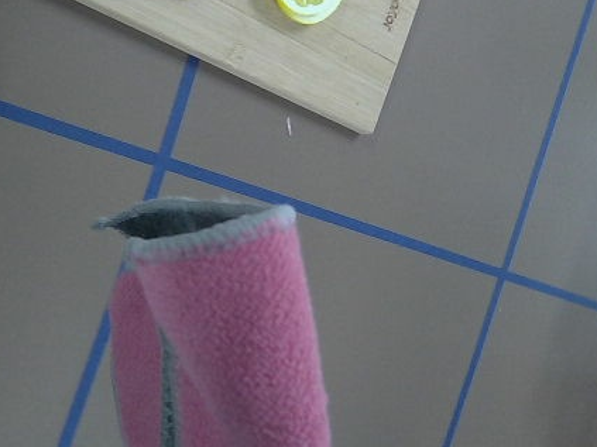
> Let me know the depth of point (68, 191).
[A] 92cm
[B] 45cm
B
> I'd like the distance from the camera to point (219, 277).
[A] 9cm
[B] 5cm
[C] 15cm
C
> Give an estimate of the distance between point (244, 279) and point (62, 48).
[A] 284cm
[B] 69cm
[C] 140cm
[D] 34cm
D
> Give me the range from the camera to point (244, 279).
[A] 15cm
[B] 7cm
A
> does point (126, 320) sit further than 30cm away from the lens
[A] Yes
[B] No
B
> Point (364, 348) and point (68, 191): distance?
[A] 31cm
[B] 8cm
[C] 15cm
A
